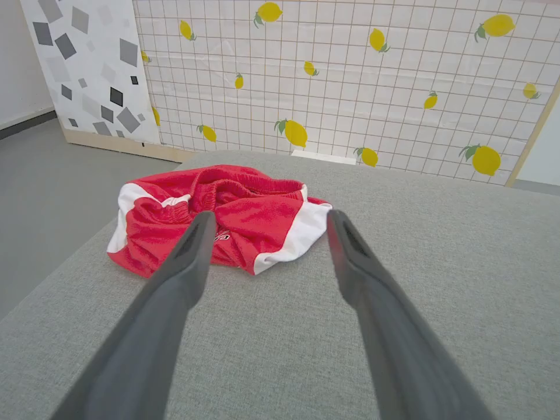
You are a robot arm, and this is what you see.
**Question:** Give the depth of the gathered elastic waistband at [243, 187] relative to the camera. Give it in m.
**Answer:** Depth: 0.306 meters.

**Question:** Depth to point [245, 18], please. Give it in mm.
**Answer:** Its depth is about 806 millimeters.

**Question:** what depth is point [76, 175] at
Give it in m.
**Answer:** Roughly 1.083 meters from the viewpoint.

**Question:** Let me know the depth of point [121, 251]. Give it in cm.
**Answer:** It's roughly 26.5 centimeters from the lens.

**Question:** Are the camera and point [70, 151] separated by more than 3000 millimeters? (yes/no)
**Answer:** No

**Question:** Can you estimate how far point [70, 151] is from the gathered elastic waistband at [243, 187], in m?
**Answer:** Somewhere around 1.345 meters.

